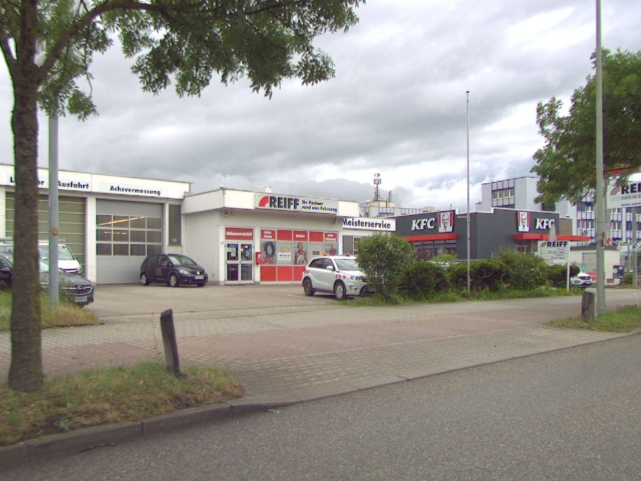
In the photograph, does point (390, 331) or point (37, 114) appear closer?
point (37, 114)

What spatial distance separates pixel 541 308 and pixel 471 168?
702 cm

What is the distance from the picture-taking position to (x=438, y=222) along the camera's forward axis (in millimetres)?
58655

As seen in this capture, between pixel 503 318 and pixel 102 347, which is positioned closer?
pixel 102 347

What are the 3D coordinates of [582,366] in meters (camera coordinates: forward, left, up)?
(9.32, -3.85, -1.82)

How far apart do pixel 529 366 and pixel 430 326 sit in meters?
4.19

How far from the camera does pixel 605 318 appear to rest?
15.2m

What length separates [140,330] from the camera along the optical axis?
1052 centimetres

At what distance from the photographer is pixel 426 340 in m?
10.8

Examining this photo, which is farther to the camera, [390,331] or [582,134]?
[582,134]

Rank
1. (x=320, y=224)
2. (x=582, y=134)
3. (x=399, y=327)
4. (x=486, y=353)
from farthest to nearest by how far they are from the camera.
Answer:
(x=320, y=224), (x=582, y=134), (x=399, y=327), (x=486, y=353)

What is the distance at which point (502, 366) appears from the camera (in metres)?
8.94

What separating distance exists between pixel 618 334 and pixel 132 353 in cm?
1056

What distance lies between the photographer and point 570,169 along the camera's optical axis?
20.0m

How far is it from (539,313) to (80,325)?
504 inches

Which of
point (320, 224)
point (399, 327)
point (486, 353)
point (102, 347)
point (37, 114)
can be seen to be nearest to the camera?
point (37, 114)

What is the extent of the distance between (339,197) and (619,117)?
17.1m

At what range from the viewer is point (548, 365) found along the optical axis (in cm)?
921

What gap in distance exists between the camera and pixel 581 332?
532 inches

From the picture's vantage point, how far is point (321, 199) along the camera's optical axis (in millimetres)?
32279

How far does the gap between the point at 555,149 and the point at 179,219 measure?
18483 mm

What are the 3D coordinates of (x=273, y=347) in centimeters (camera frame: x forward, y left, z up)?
(910, 75, -163)

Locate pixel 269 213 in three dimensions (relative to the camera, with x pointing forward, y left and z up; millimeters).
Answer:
(31092, 2774, 1406)
